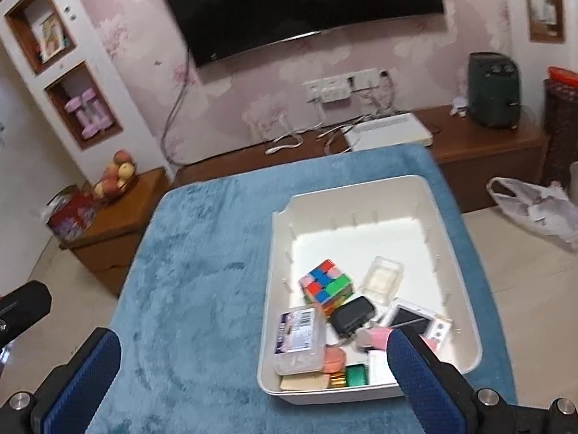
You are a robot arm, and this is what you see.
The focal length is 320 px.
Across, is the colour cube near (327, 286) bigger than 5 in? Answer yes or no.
No
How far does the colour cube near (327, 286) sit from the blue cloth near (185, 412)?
10.7 in
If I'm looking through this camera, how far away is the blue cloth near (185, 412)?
16.0 in
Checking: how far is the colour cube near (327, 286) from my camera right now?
16.4 in
